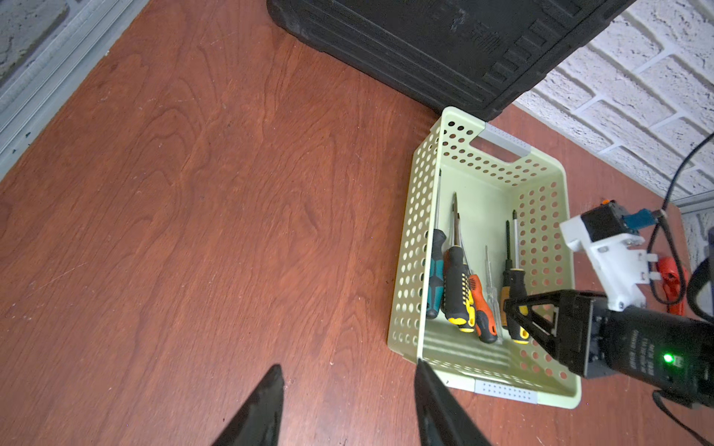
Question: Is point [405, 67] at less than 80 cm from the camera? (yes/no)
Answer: Yes

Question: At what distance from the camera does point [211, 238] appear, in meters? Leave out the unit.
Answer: 0.274

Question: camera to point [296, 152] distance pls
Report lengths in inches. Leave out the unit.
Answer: 13.0

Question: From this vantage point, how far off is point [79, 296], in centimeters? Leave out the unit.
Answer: 22.9

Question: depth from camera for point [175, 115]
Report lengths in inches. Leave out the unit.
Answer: 11.6

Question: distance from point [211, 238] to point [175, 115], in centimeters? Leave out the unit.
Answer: 14.7

